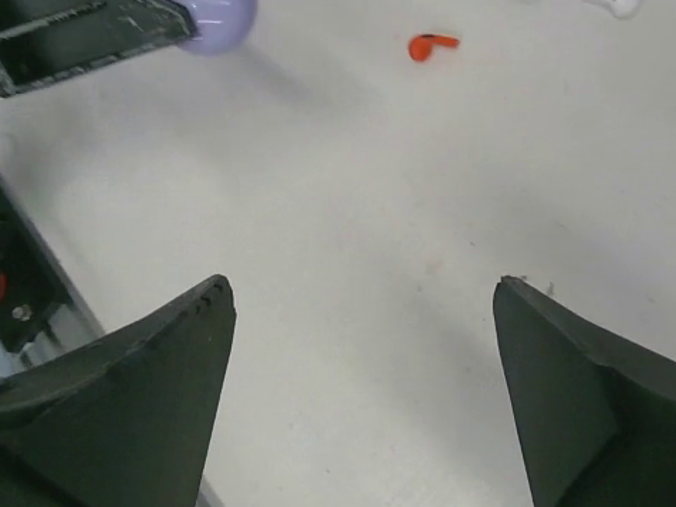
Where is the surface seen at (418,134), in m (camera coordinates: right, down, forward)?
(0.052, -0.077, 0.350)

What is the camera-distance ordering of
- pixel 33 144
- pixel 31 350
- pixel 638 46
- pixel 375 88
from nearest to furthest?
pixel 638 46, pixel 375 88, pixel 31 350, pixel 33 144

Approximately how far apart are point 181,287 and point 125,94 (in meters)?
0.185

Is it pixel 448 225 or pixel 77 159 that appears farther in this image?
pixel 77 159

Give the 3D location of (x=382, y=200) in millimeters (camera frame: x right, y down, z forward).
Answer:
(29, -34, 353)

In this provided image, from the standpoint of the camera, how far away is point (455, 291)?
32.2cm

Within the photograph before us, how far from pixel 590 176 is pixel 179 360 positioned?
0.866ft

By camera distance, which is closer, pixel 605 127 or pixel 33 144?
pixel 605 127

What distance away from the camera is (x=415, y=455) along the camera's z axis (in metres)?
0.316

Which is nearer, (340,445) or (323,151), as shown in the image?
(340,445)

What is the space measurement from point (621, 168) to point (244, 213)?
9.68 inches

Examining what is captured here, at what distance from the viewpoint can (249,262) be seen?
1.274ft

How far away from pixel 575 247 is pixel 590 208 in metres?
0.024

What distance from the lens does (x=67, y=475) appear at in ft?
0.235

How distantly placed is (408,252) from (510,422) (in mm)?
113

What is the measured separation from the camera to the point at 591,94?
1.007 feet

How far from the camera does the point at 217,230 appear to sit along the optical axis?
0.405 metres

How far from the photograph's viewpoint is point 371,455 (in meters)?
0.327

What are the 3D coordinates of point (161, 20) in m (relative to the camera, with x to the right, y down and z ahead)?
(-0.074, -0.098, 0.232)

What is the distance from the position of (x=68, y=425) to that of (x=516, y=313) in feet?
0.313

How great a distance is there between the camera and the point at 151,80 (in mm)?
463

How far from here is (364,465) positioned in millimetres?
328

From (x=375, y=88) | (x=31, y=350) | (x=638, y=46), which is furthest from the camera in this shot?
(x=31, y=350)
